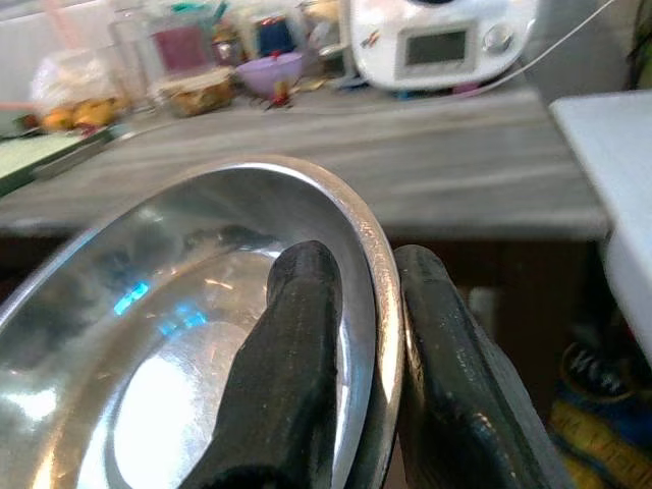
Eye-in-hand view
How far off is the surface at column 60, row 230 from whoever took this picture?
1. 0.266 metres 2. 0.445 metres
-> 2
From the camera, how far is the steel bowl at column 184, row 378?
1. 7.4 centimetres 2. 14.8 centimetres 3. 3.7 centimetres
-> 2
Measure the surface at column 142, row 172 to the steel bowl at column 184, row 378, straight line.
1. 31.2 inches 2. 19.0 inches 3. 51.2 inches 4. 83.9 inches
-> 2
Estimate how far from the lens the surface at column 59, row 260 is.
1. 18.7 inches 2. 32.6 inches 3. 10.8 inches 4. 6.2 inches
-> 4
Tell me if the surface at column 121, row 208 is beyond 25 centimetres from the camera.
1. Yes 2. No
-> 2
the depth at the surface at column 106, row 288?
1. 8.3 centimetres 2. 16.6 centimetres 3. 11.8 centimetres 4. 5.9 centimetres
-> 2
